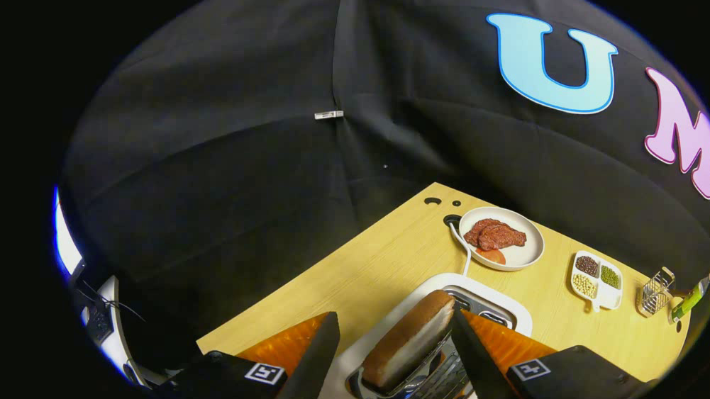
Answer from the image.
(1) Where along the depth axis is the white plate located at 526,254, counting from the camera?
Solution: 36.6 centimetres
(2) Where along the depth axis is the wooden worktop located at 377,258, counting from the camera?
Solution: 42.3 centimetres
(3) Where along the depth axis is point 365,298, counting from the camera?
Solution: 34.0 centimetres
